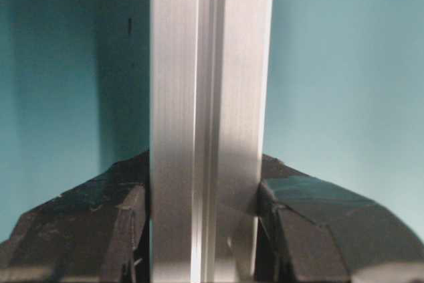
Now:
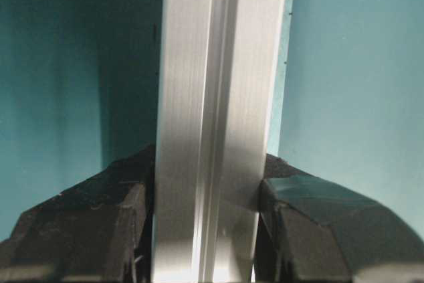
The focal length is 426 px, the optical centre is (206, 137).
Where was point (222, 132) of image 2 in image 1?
moved
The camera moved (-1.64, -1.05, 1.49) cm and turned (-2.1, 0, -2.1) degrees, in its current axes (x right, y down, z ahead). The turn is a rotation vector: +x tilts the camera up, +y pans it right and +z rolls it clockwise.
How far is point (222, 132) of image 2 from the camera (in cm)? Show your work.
Match in image 1: it moved, so can't triangulate
Estimated depth ~ 11.2 cm
